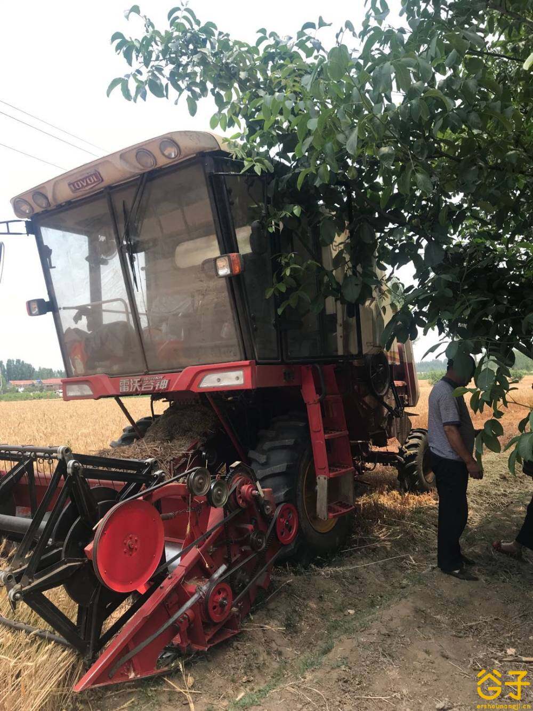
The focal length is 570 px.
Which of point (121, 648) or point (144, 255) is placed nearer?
point (121, 648)

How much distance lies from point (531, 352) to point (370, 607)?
78.7 inches

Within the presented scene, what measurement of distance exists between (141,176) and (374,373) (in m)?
2.88

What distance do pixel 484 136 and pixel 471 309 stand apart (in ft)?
4.01

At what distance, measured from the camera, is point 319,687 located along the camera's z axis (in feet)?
9.12

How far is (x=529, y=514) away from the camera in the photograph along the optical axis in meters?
4.37

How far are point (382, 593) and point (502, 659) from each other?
1164 mm

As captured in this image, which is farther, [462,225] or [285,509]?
[462,225]

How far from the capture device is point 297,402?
5047 millimetres

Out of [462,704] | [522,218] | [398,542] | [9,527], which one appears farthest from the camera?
[398,542]

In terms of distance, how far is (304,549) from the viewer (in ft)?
14.2

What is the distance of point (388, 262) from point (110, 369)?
2405mm

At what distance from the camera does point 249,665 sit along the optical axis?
305cm

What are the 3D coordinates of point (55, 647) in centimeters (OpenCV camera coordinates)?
(-108, 149, 288)

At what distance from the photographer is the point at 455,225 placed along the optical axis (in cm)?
388

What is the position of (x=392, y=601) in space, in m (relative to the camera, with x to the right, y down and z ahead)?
(0.84, 1.64, 3.77)

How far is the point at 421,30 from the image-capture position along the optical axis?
9.48 feet

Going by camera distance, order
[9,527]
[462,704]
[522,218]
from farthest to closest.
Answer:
[522,218]
[9,527]
[462,704]

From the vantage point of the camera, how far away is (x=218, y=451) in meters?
4.68

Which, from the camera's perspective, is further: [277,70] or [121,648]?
[277,70]

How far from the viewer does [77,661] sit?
9.23 ft

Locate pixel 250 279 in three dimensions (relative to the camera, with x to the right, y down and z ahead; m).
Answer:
(-0.12, -0.56, 4.14)

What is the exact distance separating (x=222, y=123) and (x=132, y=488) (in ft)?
8.34
